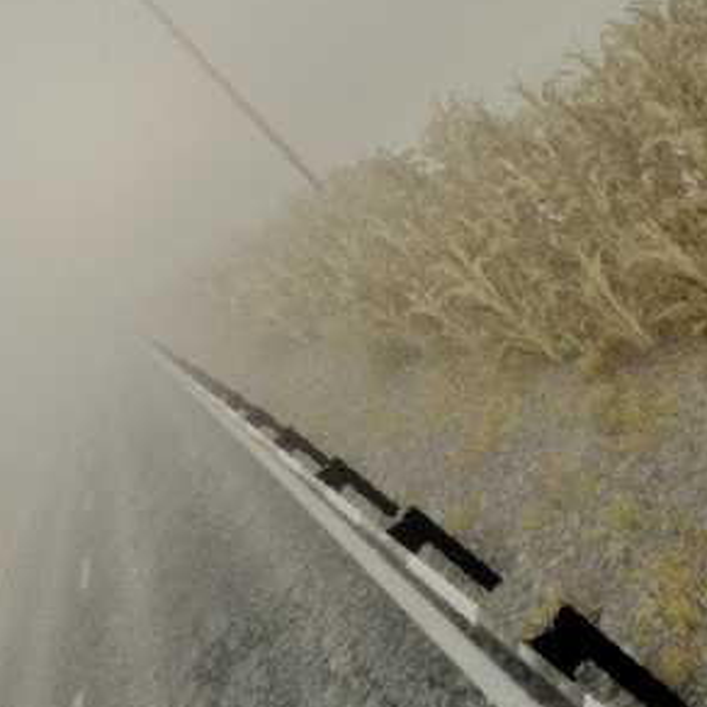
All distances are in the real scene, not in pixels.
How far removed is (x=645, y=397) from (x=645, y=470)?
0.74 m

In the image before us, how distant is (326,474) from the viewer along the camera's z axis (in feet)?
25.4

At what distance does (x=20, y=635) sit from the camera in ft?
55.9

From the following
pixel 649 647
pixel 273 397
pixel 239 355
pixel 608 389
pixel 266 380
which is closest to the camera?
pixel 649 647

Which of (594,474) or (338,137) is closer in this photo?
(594,474)

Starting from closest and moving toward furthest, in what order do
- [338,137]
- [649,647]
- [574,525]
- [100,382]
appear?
[649,647] < [574,525] < [100,382] < [338,137]

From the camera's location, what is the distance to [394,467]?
29.5 feet

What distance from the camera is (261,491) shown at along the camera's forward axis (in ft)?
37.8

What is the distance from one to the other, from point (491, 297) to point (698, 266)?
8.41ft

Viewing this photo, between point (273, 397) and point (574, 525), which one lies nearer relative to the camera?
point (574, 525)

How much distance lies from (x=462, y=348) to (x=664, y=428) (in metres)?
4.24

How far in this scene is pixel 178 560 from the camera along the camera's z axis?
12.2 metres

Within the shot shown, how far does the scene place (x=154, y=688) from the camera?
953 centimetres

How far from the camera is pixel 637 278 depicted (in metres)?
6.52

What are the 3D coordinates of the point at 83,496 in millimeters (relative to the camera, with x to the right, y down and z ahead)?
(-7089, 3594, 22986)

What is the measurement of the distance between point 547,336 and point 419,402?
2537 millimetres

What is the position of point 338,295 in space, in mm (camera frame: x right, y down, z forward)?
(-163, -885, 11110)

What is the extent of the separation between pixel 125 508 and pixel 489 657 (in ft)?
43.7

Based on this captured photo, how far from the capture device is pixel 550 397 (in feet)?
23.8

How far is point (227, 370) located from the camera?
21.3 meters

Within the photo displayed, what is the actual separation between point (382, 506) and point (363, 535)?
0.44 metres

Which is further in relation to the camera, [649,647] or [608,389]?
[608,389]
